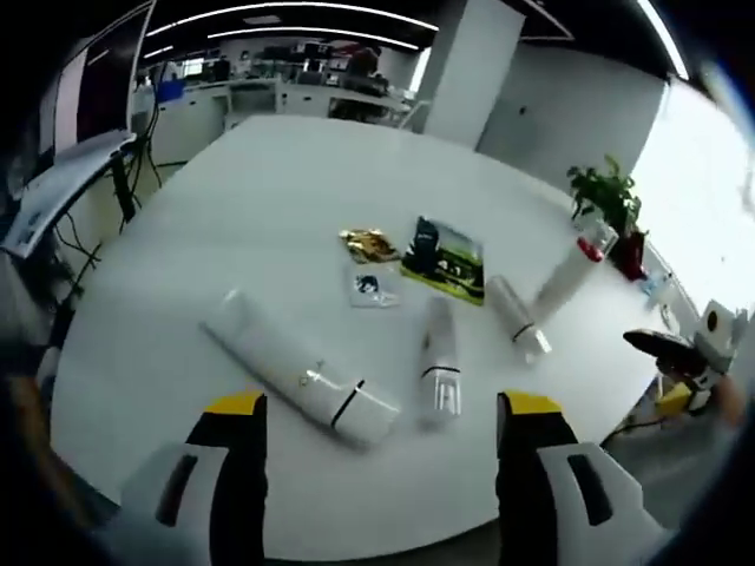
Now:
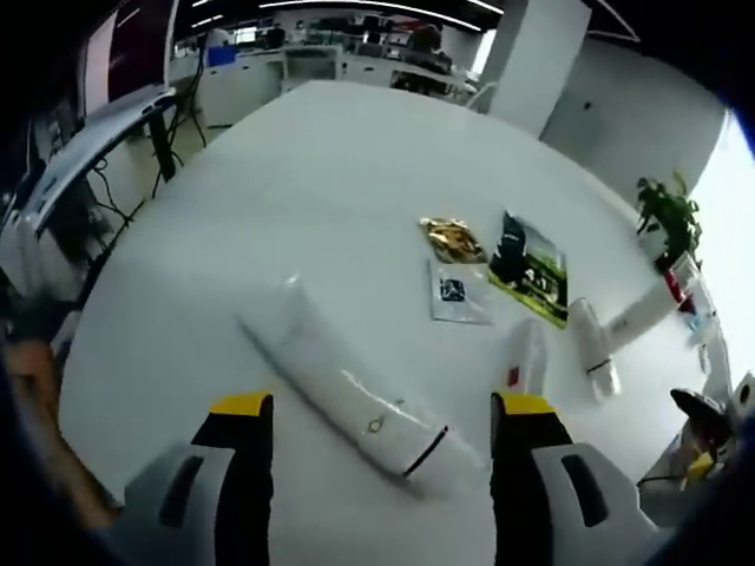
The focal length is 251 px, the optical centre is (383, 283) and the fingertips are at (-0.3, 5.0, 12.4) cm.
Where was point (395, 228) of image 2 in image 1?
[320, 242]
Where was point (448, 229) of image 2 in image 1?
[365, 237]
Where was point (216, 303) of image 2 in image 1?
[182, 314]
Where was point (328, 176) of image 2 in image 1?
[266, 205]
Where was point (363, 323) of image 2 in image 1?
[294, 316]
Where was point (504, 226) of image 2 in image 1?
[417, 229]
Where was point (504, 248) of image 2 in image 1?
[417, 246]
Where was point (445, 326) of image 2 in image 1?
[362, 313]
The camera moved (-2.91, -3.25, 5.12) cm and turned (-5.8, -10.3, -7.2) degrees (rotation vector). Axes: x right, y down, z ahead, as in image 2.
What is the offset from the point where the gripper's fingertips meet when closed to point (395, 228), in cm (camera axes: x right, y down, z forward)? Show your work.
Match in image 1: (320, 242)
Lens distortion: too large to triangulate
Depth by eye ≈ 26.0 cm
Right of the camera = (x − centre x) × depth ÷ focal length = (395 − 383) × 26.0 ÷ 251 = 1.2 cm
Down from the camera = (y − centre y) × depth ÷ focal length = (228 − 283) × 26.0 ÷ 251 = -5.7 cm
Offset = (right, down, depth) − fingertips = (1.2, -5.7, 26.0) − (-0.3, 5.0, 12.4) = (1.5, -10.7, 13.6) cm
Between the fingers? no
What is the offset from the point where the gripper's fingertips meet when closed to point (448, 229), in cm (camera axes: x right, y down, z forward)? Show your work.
Match in image 1: (365, 237)
Lens distortion: too large to triangulate
Depth by eye ≈ 27.4 cm
Right of the camera ≈ 7.5 cm
Down from the camera ≈ -6.1 cm
Offset = (right, down, depth) − fingertips = (7.5, -6.1, 27.4) − (-0.3, 5.0, 12.4) = (7.8, -11.1, 15.0) cm
Between the fingers? no
